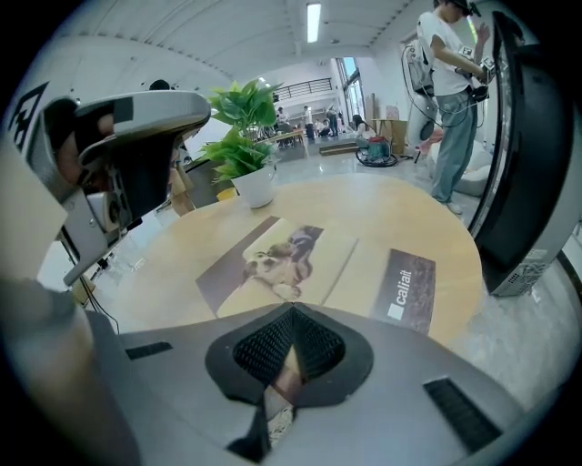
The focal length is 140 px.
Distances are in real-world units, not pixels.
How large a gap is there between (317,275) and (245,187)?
26.7 cm

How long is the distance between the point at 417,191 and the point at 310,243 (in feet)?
1.00

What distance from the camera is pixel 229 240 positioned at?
28.0 centimetres

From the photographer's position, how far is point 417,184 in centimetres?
117.2

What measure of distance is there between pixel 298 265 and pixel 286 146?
444.6cm

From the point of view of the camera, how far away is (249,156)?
294 millimetres

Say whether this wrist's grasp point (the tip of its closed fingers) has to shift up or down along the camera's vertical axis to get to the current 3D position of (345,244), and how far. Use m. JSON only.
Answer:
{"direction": "up", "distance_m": 0.035}

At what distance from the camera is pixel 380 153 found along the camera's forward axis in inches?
70.94

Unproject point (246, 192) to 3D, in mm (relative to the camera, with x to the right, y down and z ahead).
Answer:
(-120, -102, 328)

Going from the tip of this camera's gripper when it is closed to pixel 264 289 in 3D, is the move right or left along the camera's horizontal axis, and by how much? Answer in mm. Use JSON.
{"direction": "left", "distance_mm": 33}

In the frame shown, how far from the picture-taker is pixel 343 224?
0.778ft

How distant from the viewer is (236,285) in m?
0.18

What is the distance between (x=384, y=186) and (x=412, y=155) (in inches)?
115.84

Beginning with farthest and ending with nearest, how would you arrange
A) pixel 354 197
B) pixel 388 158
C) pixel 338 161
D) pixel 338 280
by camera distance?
pixel 338 161, pixel 388 158, pixel 354 197, pixel 338 280

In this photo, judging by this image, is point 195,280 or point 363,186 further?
point 363,186

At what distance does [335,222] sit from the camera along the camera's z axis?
246 mm

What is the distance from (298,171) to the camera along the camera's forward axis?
2.45 m

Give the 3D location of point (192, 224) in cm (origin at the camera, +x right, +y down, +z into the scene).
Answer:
(-37.2, -3.1, 43.0)

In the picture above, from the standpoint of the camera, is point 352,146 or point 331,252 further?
point 352,146

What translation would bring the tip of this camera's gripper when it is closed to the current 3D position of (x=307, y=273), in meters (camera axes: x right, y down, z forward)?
(0.025, 0.001, 0.071)

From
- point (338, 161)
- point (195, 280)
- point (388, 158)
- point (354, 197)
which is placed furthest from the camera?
point (338, 161)

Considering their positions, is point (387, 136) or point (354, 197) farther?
point (387, 136)

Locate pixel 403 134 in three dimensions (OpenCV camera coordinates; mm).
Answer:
(2055, -1864, 1832)

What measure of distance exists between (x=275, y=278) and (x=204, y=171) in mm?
1742

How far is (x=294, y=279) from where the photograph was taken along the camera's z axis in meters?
0.17

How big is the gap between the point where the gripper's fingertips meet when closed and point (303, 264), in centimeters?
8.6

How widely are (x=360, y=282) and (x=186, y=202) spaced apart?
1.59 metres
